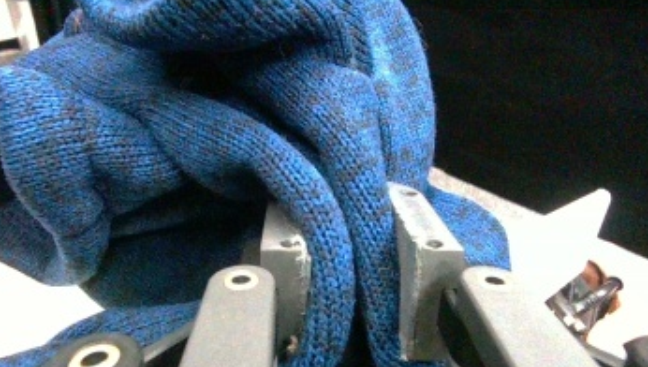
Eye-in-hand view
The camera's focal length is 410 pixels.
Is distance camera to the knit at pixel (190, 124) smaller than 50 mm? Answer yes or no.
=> no
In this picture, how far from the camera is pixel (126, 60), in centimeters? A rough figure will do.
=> 9 cm
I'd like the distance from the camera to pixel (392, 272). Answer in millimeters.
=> 86 mm
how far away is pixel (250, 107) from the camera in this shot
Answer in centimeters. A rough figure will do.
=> 9 cm
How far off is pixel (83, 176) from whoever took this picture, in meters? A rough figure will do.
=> 0.08 m
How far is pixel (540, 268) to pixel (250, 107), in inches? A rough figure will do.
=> 11 in
